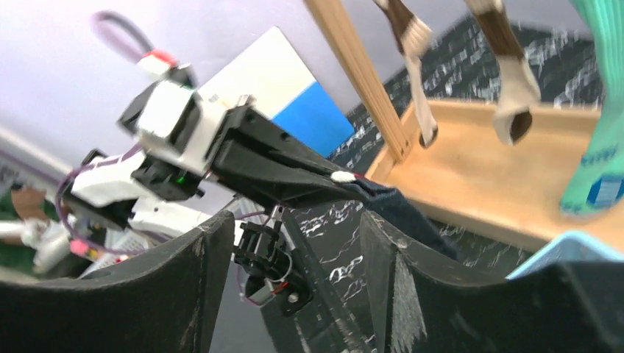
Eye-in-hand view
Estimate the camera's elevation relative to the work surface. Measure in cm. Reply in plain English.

It's 53.2 cm up.

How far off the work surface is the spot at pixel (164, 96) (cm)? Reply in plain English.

Its height is 46.8 cm.

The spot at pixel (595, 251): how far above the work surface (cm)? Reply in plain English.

It's 8.4 cm up.

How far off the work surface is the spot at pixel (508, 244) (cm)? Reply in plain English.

It's 0.0 cm up.

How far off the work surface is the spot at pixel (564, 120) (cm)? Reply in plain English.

Its height is 3.8 cm.

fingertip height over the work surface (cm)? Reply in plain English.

The tips are 42.5 cm up.

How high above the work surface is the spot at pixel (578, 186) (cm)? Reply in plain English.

Its height is 9.2 cm.

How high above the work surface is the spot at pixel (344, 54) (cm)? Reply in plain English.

It's 28.9 cm up.

